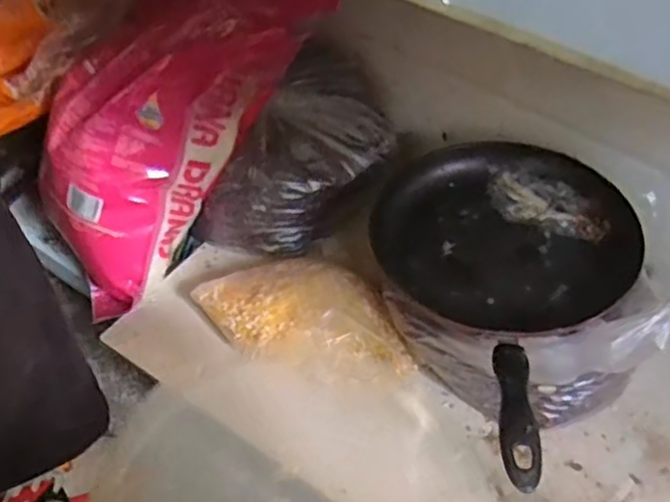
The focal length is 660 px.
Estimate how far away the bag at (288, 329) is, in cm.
67.8
